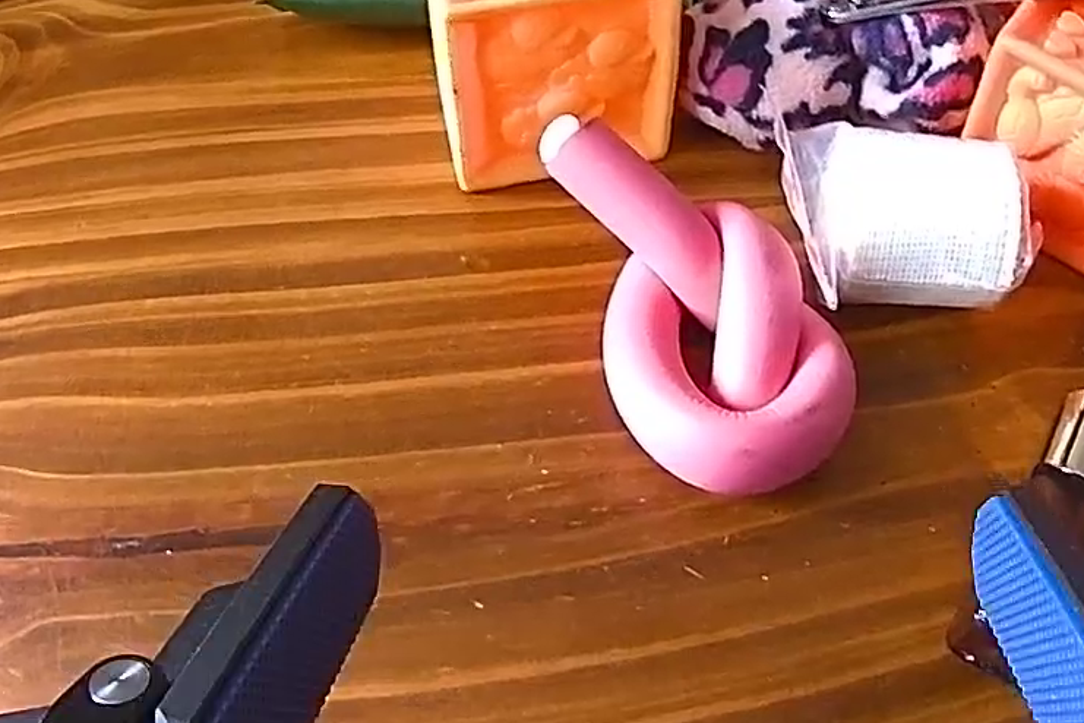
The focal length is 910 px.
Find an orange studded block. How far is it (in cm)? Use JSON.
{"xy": [556, 3], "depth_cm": 18.6}
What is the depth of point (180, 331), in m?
0.183
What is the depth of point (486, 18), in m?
0.183
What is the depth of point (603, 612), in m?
0.150
